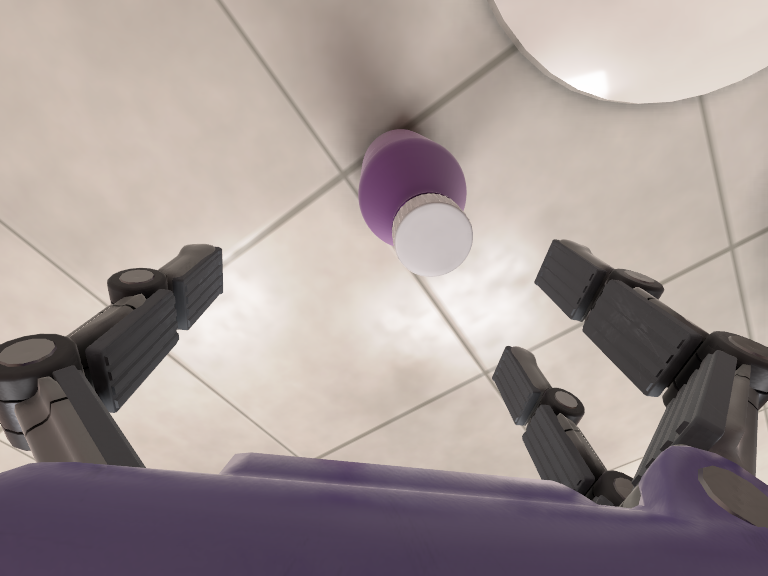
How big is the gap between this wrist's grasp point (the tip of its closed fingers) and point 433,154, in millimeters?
95

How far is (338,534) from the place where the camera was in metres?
0.026

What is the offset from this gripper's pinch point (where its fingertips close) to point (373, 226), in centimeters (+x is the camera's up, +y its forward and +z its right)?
(4.0, 6.3, -0.4)

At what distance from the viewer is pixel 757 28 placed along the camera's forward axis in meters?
0.261

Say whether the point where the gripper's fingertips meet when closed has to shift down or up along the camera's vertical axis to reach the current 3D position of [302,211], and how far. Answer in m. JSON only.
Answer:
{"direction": "up", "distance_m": 0.078}

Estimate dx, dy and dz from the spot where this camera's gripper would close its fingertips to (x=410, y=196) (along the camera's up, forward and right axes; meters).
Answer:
(0.047, 0.019, 0.015)

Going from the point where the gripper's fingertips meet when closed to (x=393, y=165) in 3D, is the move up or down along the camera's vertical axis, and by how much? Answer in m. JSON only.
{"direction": "up", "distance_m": 0.070}

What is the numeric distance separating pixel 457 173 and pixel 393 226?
2.70 inches

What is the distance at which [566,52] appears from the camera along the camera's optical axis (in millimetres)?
269

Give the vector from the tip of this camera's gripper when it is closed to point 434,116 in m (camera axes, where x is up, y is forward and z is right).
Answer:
(0.154, 0.155, 0.047)

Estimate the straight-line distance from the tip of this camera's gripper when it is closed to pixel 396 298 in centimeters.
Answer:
24.0

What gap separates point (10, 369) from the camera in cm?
6.7

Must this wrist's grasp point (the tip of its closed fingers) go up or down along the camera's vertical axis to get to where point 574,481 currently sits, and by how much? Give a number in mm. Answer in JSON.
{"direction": "down", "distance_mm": 59}

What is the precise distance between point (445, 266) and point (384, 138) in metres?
0.148

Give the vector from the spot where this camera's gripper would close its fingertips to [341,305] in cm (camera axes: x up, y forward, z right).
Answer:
(-1.8, 24.1, -4.6)

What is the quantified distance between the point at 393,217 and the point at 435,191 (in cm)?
2.8

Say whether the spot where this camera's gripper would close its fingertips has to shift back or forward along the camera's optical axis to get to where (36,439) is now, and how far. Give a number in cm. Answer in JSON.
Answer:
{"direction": "back", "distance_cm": 8.5}

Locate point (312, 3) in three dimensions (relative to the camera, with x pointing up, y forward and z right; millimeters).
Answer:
(220, 263, -55)

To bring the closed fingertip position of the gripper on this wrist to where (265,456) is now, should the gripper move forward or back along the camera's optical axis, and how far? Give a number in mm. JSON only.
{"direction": "back", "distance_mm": 108}

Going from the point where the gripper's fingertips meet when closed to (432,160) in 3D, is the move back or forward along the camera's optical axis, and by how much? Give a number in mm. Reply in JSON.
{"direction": "forward", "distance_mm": 41}
